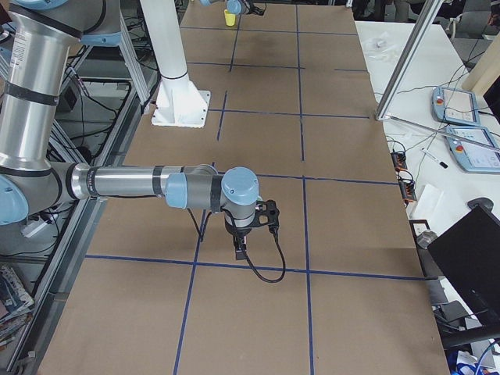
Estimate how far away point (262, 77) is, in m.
1.649
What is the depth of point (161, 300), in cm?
95.3
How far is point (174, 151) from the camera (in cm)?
132.7
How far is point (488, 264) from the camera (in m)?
0.776
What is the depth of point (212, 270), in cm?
100.7
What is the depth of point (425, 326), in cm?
90.8
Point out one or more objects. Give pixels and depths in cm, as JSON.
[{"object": "yellow plastic cup", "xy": [230, 18], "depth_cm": 191.3}, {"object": "black monitor", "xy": [469, 251], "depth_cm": 82.1}, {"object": "aluminium frame post", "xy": [428, 13], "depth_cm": 101.5}, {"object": "silver metal cylinder", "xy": [423, 240], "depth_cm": 108.2}, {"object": "clear plastic bags", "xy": [380, 49], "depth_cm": 195.4}]
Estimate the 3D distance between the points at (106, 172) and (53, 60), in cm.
26.9
